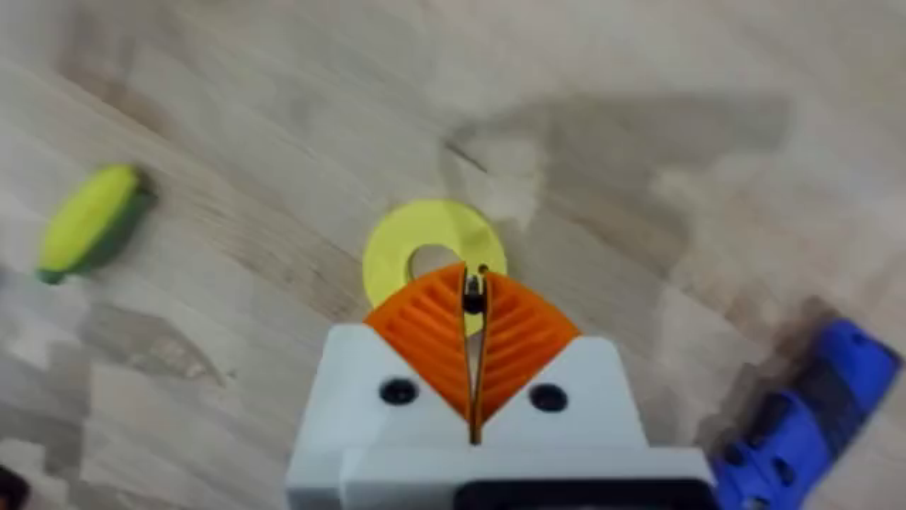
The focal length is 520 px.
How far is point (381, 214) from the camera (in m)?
0.322
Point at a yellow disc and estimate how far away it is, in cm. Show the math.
Pixel: (432, 221)
Edge pixels: (363, 262), (493, 229)
Span in pixels = √((493 − 363)² + (262 − 229)²) = 134 px
Physical span ≈ 8.2 cm
Distance = focal length × physical span / span in pixels = 520 × 8.2 / 134 = 31.8 cm
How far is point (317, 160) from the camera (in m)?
0.318
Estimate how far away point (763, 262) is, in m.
0.309
